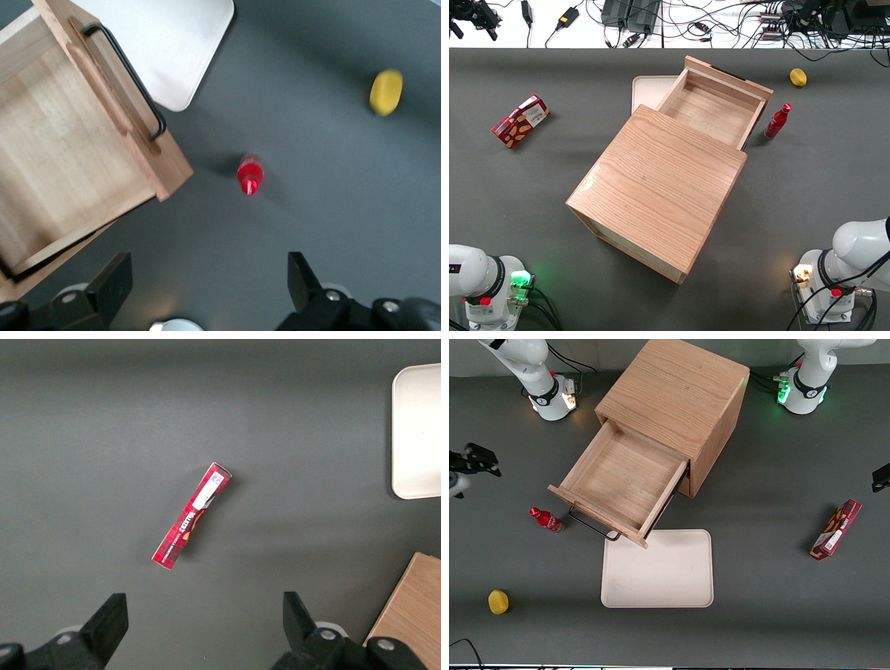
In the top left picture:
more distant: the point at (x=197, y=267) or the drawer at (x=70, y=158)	the point at (x=197, y=267)
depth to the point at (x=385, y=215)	61.6 centimetres
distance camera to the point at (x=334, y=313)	8.5 centimetres
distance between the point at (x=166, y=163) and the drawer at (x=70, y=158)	18.5 centimetres
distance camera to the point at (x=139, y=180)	42.9 centimetres
